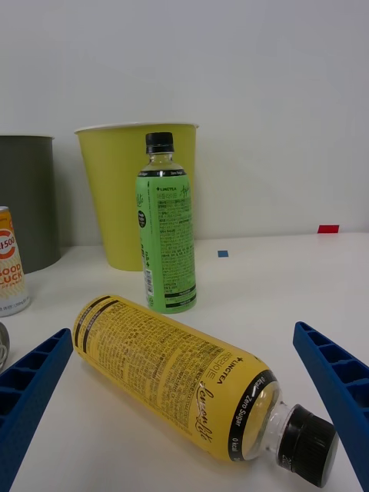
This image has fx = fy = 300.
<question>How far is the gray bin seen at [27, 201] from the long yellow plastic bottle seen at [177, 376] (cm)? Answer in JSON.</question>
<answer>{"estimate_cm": 43.8}</answer>
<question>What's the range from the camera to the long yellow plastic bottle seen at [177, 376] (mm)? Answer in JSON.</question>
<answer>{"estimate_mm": 184}</answer>
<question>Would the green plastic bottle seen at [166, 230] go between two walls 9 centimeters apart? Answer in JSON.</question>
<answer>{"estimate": true}</answer>
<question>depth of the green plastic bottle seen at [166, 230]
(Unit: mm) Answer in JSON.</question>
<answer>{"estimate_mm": 332}</answer>
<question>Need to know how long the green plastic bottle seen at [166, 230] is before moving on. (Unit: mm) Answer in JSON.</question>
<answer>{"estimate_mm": 206}</answer>
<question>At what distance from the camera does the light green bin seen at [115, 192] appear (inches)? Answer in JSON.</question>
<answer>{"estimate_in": 18.3}</answer>
